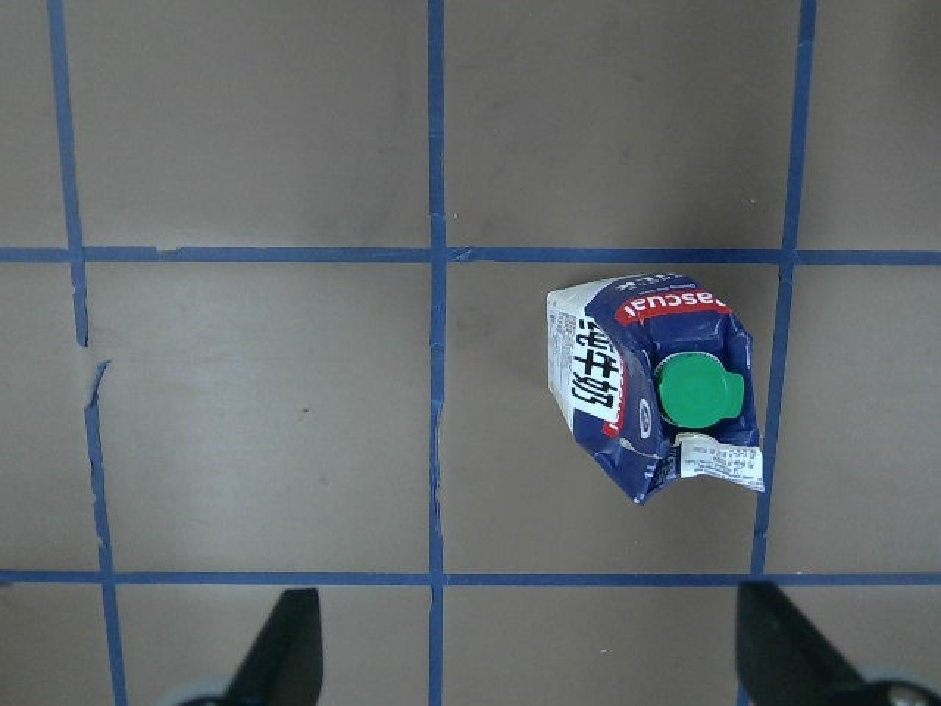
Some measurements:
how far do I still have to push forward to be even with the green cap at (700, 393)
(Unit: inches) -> 5.1 in.
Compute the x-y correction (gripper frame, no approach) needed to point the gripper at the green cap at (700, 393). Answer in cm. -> Right 8.3 cm / up 3.0 cm.
